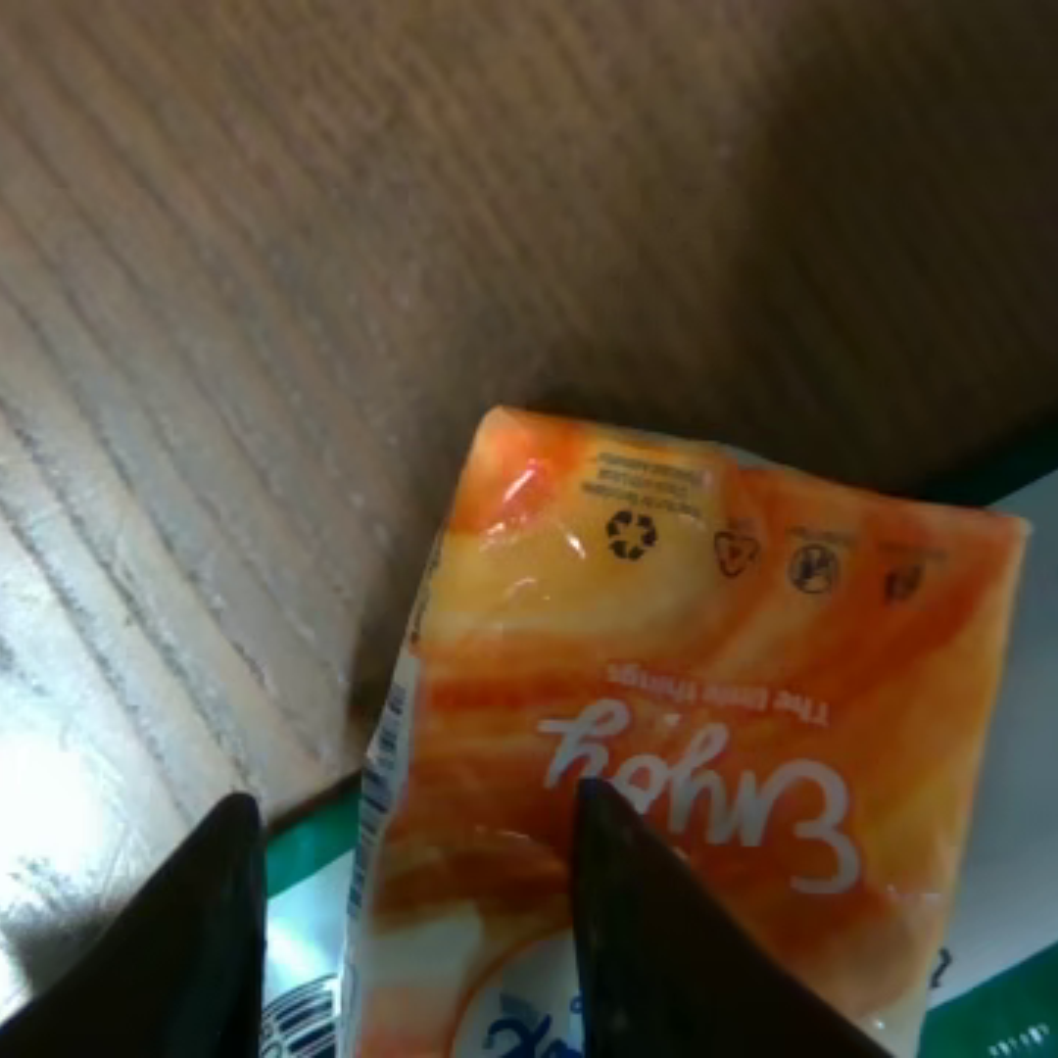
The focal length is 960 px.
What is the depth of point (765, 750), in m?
0.08
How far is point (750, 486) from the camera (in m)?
0.09
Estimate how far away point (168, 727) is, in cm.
11.9
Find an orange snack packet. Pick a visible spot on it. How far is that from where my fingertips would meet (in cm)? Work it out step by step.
Where the fingertips would meet: at (398, 875), depth ≈ 9.5 cm
Orange snack packet: at (712, 627), depth ≈ 8.6 cm
Ahead = object depth − fingertip depth = 8.6 − 9.5 = -0.9 cm
Right of the fingertips ≈ 2.8 cm
Down from the fingertips ≈ -2.6 cm
Distance = √(ahead² + right² + down²) = √((-0.9)² + 2.8² + (-2.6)²) = 3.9 cm
